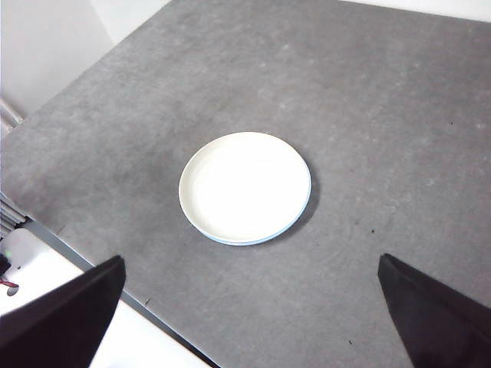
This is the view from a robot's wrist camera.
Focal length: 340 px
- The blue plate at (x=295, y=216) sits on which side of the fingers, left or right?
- It's right for the blue plate.
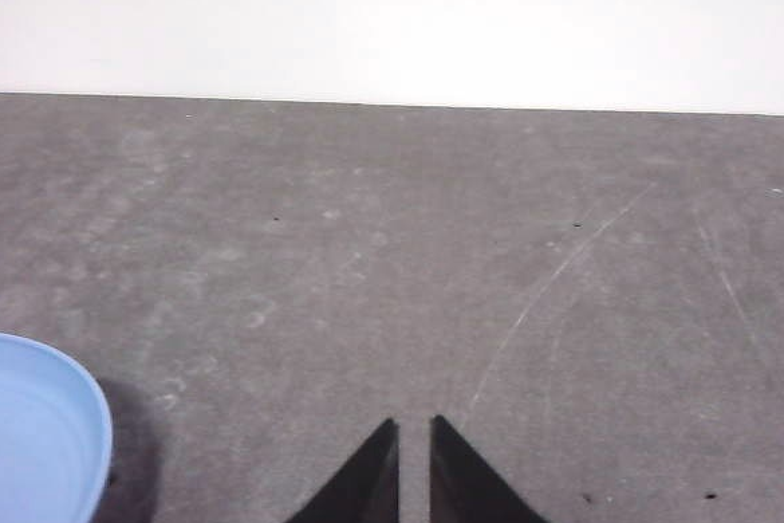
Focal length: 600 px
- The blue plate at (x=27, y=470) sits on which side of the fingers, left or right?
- It's left for the blue plate at (x=27, y=470).
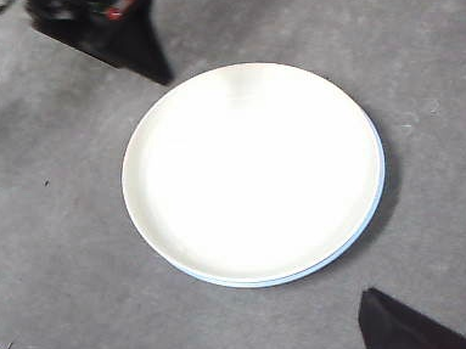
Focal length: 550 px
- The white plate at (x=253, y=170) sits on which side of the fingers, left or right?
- It's right for the white plate.
